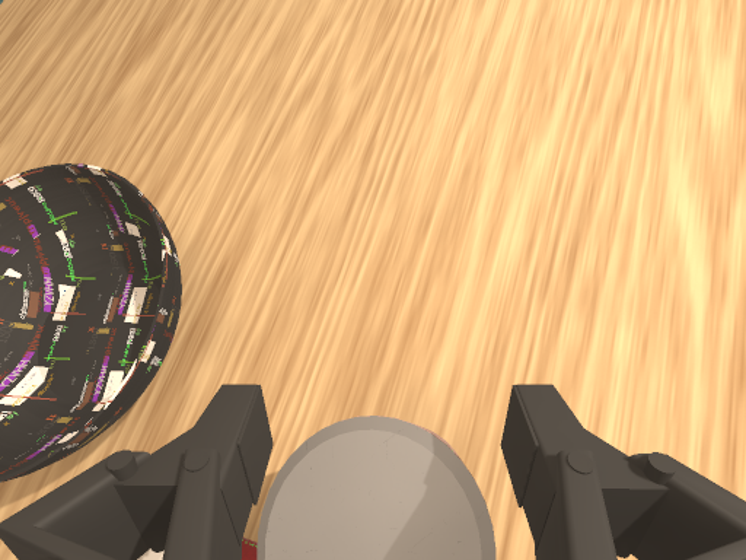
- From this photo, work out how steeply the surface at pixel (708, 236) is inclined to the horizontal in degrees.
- 0°
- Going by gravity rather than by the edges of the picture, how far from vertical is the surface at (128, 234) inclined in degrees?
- 43°
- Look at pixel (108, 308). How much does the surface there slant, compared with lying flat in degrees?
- 0°
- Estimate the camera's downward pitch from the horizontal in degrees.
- 68°
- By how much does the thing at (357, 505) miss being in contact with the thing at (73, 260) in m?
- 0.10 m
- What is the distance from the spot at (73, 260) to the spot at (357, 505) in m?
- 0.28 m
